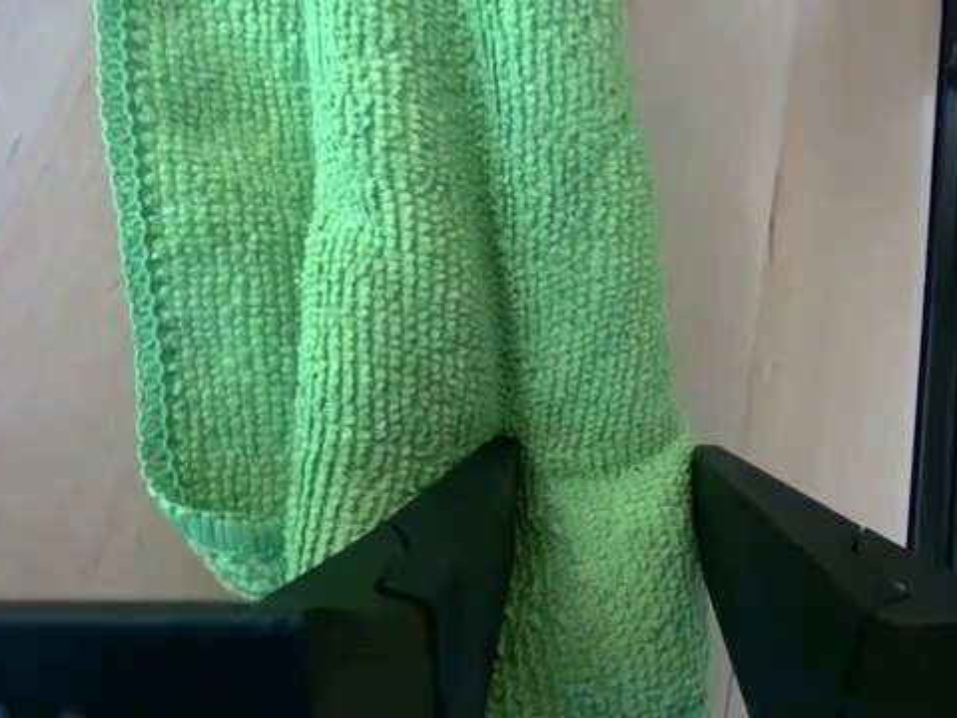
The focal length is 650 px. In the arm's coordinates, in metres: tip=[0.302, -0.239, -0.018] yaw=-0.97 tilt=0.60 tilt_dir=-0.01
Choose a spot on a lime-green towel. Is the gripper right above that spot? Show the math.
Lime-green towel: at (377, 160)
Where the gripper would land: (613, 477)
Gap right in the picture ≈ -0.040 m
Gap up in the picture ≈ 0.048 m
Picture right, in the arm's axes = (cos(yaw), sin(yaw)) = (cos(-0.97), sin(-0.97)) = (0.565, -0.825)
Picture up, in the arm's axes = (-sin(yaw), cos(yaw)) = (0.825, 0.565)
Move = gap right × picture right + gap up × picture up = -0.040 × (0.565, -0.825) + 0.048 × (0.825, 0.565) = (0.017, 0.060) m
Goal = tip + move = (0.302, -0.239) + (0.017, 0.060) = (0.319, -0.179) m
Length of the move = √(0.017² + 0.060²) = 0.062 m
Lined up (within 0.02 m)? 0.062 ≥ 0.02, so no
